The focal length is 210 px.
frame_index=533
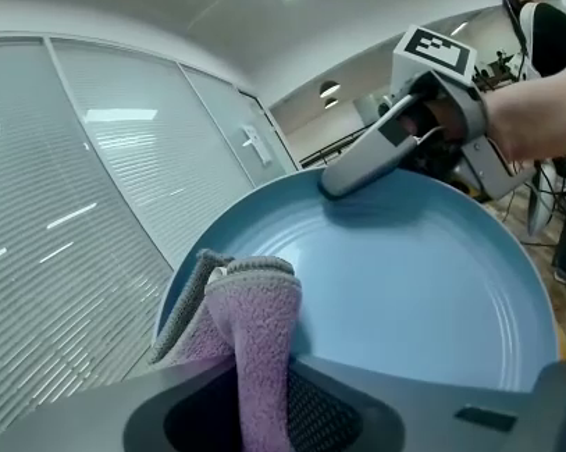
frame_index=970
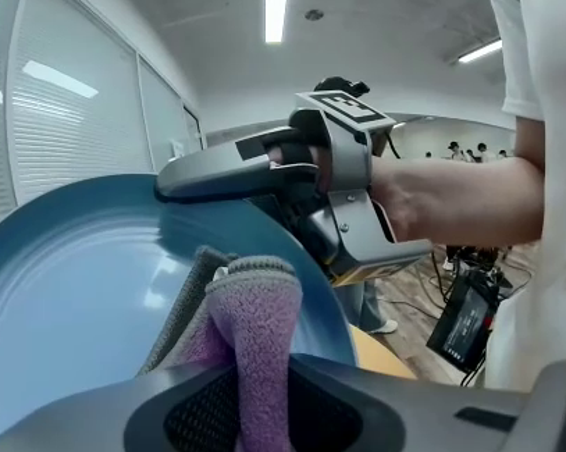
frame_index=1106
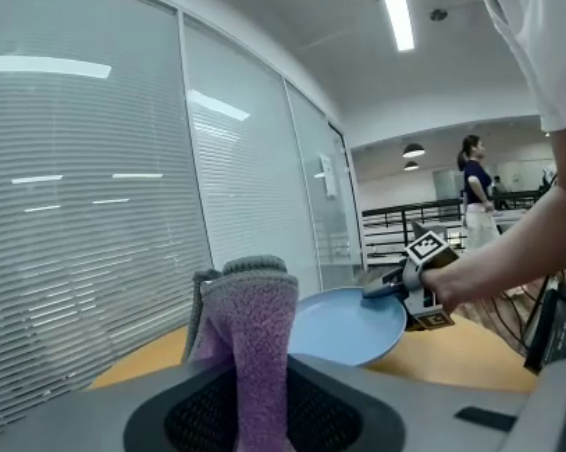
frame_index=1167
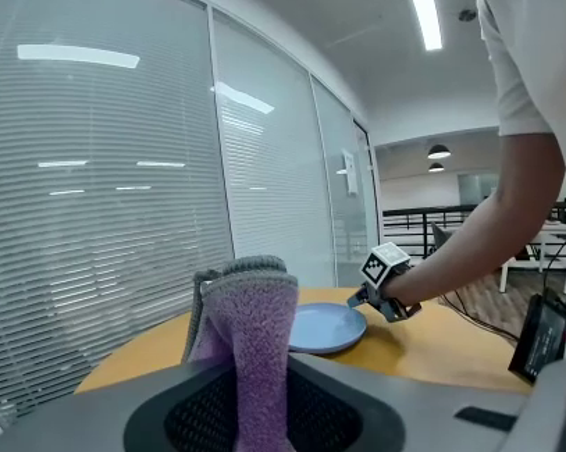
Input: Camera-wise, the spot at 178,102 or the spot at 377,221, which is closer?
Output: the spot at 178,102
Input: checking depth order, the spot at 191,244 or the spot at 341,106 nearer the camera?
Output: the spot at 191,244
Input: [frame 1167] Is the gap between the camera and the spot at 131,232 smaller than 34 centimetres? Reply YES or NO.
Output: NO
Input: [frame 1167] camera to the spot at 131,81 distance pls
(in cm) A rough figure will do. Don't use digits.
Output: sixty-one centimetres
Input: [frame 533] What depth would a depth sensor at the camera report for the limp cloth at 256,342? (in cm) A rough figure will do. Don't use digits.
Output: eight centimetres
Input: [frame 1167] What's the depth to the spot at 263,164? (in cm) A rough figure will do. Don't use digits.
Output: one hundred seventeen centimetres
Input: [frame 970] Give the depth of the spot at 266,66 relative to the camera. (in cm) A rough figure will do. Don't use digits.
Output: three hundred fifteen centimetres
